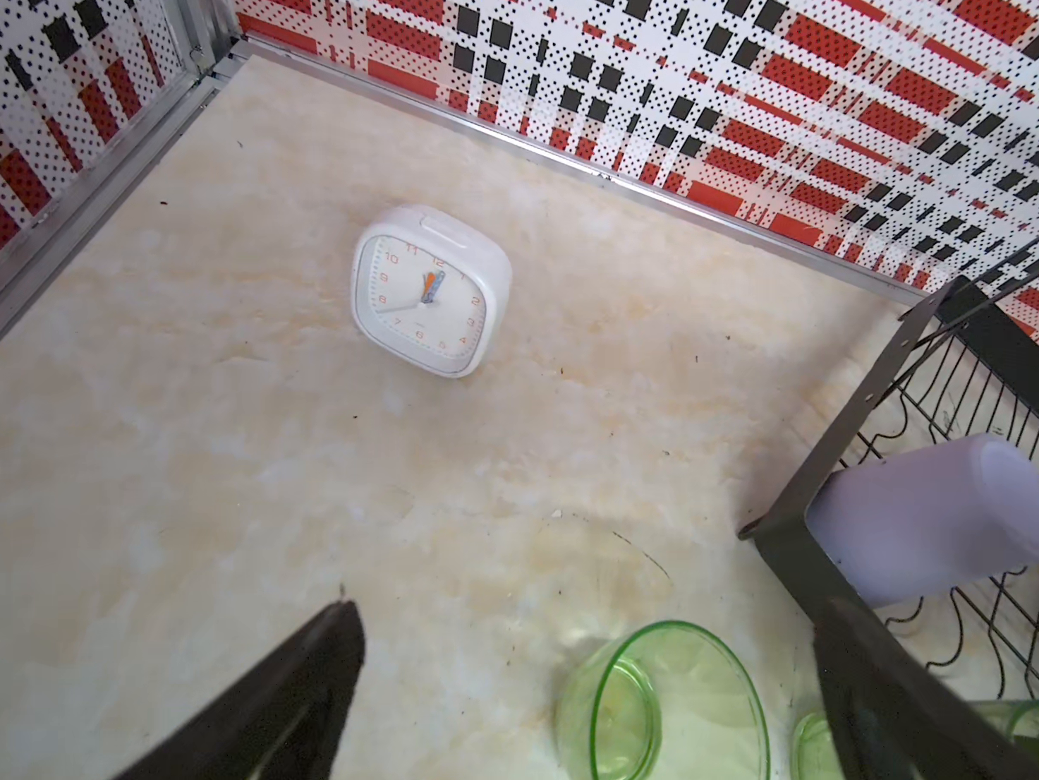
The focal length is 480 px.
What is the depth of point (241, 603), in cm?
24.2
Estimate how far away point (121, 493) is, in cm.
24.6
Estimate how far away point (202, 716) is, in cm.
6.5
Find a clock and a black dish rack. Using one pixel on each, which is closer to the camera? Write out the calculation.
Clock: pixel (429, 270), depth ~ 28.0 cm
Black dish rack: pixel (960, 376), depth ~ 52.8 cm
Comparison: 28.0 < 52.8
Closer to the camera: clock
